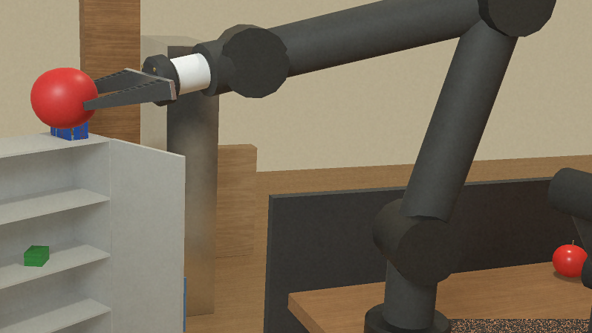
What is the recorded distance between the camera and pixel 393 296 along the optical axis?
0.959 metres

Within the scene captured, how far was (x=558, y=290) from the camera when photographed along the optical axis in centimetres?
121.0

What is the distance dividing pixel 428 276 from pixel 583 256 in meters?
0.454

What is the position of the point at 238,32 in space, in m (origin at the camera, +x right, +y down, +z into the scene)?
(-0.072, -0.167, 0.904)

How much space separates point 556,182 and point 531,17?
19.9 cm

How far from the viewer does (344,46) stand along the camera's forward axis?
911 mm

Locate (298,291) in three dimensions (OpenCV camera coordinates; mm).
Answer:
(4, 209, 1219)

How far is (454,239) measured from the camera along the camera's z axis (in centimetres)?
92.2

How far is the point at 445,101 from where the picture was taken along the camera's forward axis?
35.98 inches

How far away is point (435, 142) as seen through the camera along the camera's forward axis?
91.8cm

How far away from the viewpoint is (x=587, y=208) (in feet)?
2.683

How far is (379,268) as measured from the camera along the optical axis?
4.171ft

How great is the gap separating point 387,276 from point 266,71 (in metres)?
0.315

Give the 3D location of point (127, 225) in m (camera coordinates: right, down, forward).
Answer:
(-0.494, 0.173, 2.125)

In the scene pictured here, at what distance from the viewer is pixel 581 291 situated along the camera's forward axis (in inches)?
47.72

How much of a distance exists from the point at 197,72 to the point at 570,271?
2.460ft

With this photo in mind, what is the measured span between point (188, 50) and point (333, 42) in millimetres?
1930

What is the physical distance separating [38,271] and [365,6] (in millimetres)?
1465
